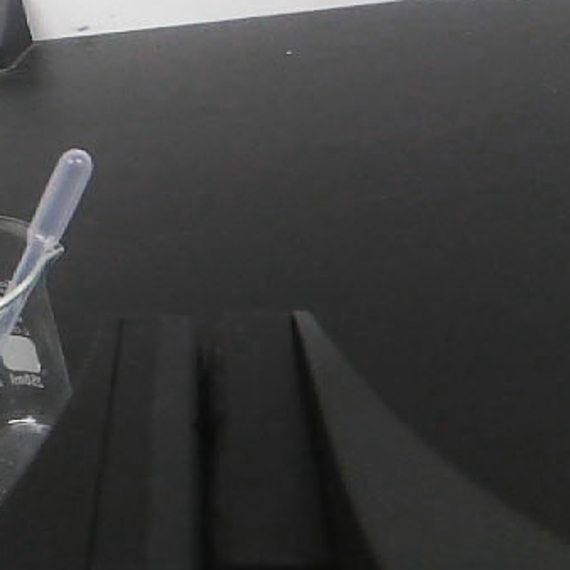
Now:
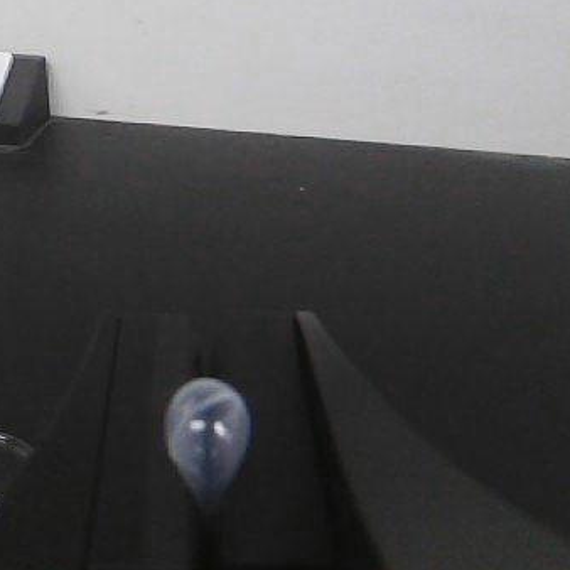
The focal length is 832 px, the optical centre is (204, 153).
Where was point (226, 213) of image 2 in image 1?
[217, 84]
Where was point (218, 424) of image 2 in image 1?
moved
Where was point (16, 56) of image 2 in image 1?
out of view
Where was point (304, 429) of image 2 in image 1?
on the gripper
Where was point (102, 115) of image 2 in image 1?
[82, 31]
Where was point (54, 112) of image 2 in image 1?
[35, 36]
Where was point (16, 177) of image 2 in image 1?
[4, 93]
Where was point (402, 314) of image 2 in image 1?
[401, 129]
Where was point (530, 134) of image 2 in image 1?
out of view
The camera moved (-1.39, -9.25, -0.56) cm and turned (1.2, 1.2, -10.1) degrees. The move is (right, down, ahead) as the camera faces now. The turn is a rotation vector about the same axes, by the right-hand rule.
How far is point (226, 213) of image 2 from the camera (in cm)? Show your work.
Match in image 1: (217, 84)
Lens distortion: small
With the camera's turn undone = (217, 84) rotated by (-1.2, -1.2, 10.1) degrees = (210, 103)
Parallax in y = 103 − 213 = -110 px
Pixels from centre = 103 − 153 = -50 px
Depth = (focal length × move down − pixels from centre × move ahead) ÷ parallax = (832 × (-9.25) − (-50) × (-0.56)) ÷ (-110) = (-7696 − 28) ÷ (-110) = -7724 ÷ (-110) = 70.2 cm
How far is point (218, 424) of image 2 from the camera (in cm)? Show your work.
Match in image 1: it moved, so can't triangulate
Depth ≈ 9.0 cm
